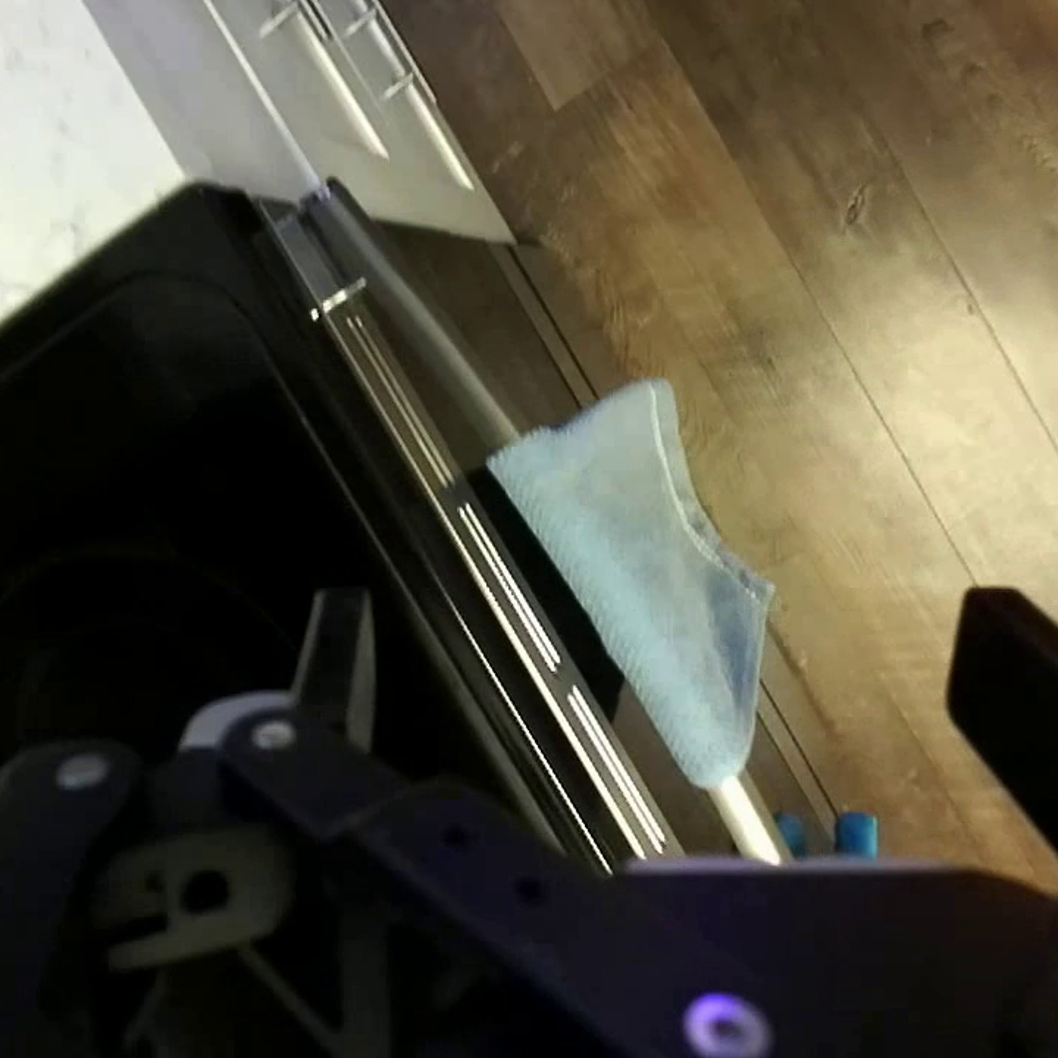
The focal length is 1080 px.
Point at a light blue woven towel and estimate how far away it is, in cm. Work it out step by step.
Location: (595, 472)
Edge pixels: (574, 417), (747, 755)
Apparent span = sqrt((747 - 574)^2 + (755 - 417)^2) = 380 px
True span ≈ 21.0 cm
Depth = focal length * true span / apparent span = 1080 * 21.0 / 380 = 59.7 cm
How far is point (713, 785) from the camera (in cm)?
59.1
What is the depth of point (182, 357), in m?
0.533
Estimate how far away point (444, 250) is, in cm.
91.9
